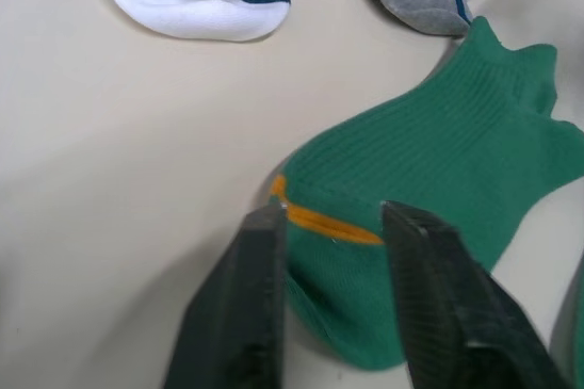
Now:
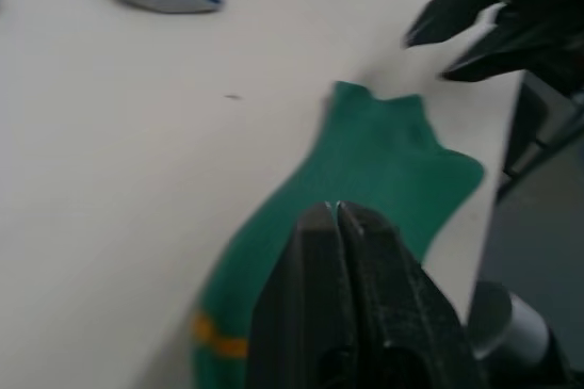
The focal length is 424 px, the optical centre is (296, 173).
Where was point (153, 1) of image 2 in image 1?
[421, 20]
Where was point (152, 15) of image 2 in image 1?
[413, 34]
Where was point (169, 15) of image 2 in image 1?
[427, 36]
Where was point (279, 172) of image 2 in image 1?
[572, 248]
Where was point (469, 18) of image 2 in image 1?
out of view
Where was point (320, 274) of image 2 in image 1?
on the gripper
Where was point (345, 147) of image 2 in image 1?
out of view
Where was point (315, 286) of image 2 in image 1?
on the gripper
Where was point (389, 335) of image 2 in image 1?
on the gripper
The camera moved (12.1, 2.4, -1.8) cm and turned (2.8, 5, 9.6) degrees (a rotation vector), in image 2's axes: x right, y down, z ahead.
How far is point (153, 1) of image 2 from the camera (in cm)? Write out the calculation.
In image 1: (421, 20)
Lens distortion: small
With the camera's turn undone = (421, 20) rotated by (-2.8, -5, -9.6) degrees = (356, 31)
Shift in x = 356 - 153 = 203 px
Pixels from centre = 356 - 296 = 60 px
Depth = (focal length * move right - pixels from centre * move ahead) / shift = (424 * 12.1 - 60 * (-1.8)) / 203 = (5130.4 - (-108)) / 203 = 5238.4 / 203 = 25.8 cm
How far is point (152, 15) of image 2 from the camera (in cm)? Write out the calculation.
In image 1: (413, 34)
Lens distortion: small
With the camera's turn undone = (413, 34) rotated by (-2.8, -5, -9.6) degrees = (351, 45)
Shift in x = 351 - 152 = 199 px
Pixels from centre = 351 - 296 = 55 px
Depth = (focal length * move right - pixels from centre * move ahead) / shift = (424 * 12.1 - 55 * (-1.8)) / 199 = (5130.4 - (-99)) / 199 = 5229.4 / 199 = 26.3 cm
